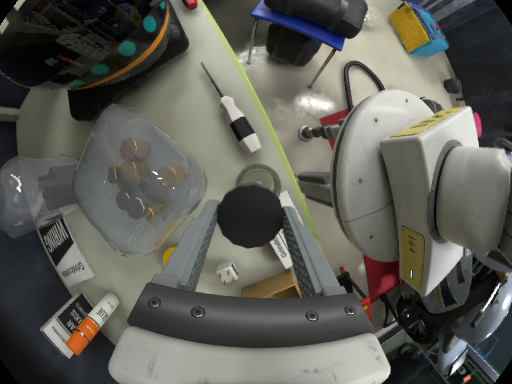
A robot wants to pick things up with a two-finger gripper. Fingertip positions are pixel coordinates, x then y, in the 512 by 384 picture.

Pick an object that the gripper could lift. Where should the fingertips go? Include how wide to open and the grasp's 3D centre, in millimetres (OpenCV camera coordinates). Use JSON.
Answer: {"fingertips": [[215, 274], [241, 265]], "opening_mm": 51, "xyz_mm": [-49, 137, 301]}

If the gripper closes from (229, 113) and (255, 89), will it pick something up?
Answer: No

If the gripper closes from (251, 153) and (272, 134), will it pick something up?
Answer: No

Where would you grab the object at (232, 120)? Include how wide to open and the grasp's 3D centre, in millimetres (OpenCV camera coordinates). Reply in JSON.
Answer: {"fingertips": [[214, 111], [239, 97]], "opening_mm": 43, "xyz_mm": [-45, -135, 259]}

